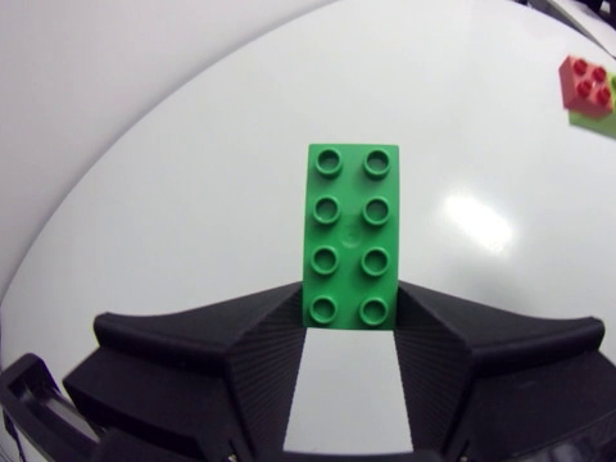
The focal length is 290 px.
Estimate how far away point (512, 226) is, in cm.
27.2
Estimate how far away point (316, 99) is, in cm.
38.2
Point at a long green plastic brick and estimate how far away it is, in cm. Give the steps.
Location: (350, 238)
Endpoints: (348, 329), (353, 144)
Size in the image = √((353 - 348)² + (329 - 144)²) = 185 px
True size ≈ 6.2 cm
Depth = focal length · true size / size in the image = 290 · 6.2 / 185 = 9.7 cm
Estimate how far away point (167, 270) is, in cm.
27.7
